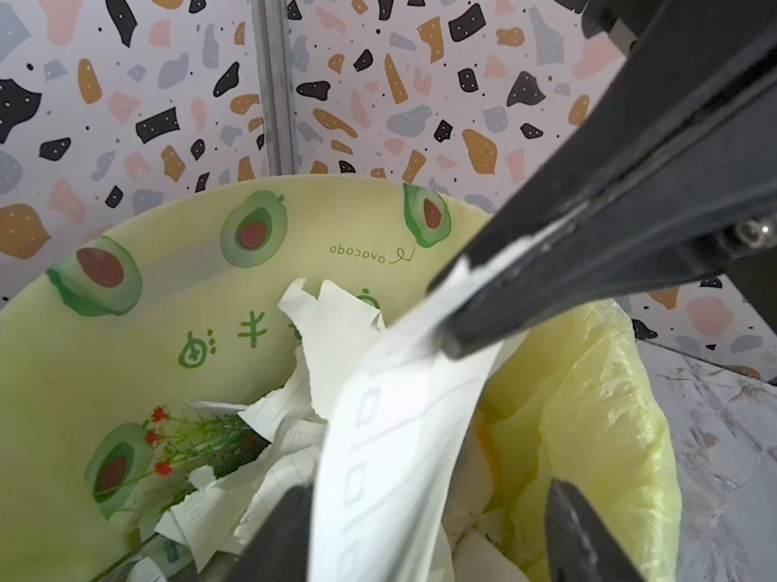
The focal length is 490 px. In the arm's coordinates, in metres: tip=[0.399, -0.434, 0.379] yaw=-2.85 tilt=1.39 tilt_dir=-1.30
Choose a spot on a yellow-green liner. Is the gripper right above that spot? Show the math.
Yellow-green liner: pixel (8, 382)
Spot straight below the gripper: (431, 535)
Error right in the picture ≈ -0.164 m
Error up in the picture ≈ 0.076 m
Picture right, in the arm's axes = (cos(yaw), sin(yaw)) = (cos(-2.85), sin(-2.85)) = (-0.958, -0.287)
Picture up, in the arm's axes = (-sin(yaw), cos(yaw)) = (0.287, -0.958)
Move = error right × picture right + error up × picture up = -0.164 × (-0.958, -0.287) + 0.076 × (0.287, -0.958) = (0.179, -0.026) m
New position = tip + move = (0.399, -0.434) + (0.179, -0.026) = (0.578, -0.460) m
Length of the move = √(0.179² + (-0.026)²) = 0.181 m
Lined up (within 0.02 m)? 0.181 ≥ 0.02, so no
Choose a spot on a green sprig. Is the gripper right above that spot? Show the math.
Green sprig: pixel (197, 443)
Spot straight below the gripper: (431, 535)
Error right in the picture ≈ -0.119 m
Error up in the picture ≈ 0.108 m
Picture right, in the arm's axes = (cos(yaw), sin(yaw)) = (cos(-2.85), sin(-2.85)) = (-0.958, -0.287)
Picture up, in the arm's axes = (-sin(yaw), cos(yaw)) = (0.287, -0.958)
Move = error right × picture right + error up × picture up = -0.119 × (-0.958, -0.287) + 0.108 × (0.287, -0.958) = (0.145, -0.069) m
New position = tip + move = (0.399, -0.434) + (0.145, -0.069) = (0.544, -0.503) m
Length of the move = √(0.145² + (-0.069)²) = 0.161 m
Lined up (within 0.02 m)? 0.161 ≥ 0.02, so no
